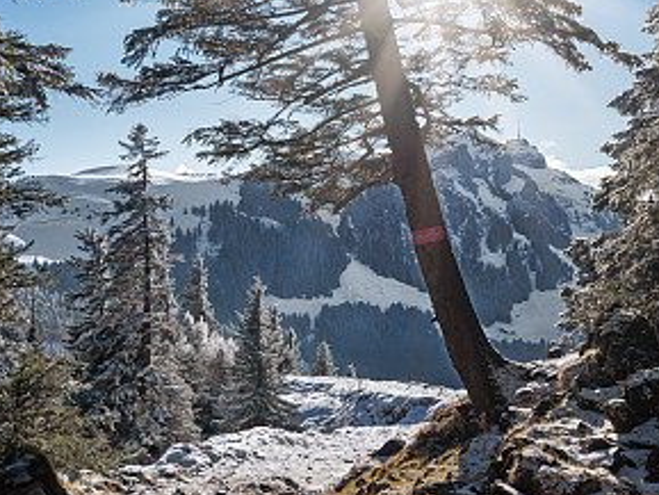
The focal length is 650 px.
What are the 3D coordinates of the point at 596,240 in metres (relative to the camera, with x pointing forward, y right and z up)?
(13.52, 5.03, 0.13)

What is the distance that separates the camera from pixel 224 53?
28.5 feet

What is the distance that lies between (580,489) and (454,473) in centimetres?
189

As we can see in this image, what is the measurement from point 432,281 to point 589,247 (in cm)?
568

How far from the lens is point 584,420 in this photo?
826cm

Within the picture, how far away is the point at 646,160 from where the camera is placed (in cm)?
1175

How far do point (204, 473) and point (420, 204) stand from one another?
5.97m

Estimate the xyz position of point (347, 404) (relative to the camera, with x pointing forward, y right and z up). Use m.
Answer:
(53.07, 0.85, -12.69)

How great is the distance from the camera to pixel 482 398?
8.99 metres

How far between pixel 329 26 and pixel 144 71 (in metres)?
2.59

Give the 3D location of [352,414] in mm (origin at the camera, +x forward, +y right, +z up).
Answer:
(46838, 1068, -11841)

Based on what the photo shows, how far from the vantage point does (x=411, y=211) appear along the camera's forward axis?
359 inches

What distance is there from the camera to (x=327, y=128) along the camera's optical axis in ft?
31.0

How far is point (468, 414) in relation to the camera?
961 centimetres

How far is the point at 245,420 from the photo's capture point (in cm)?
3702

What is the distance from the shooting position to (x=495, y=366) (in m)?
9.46
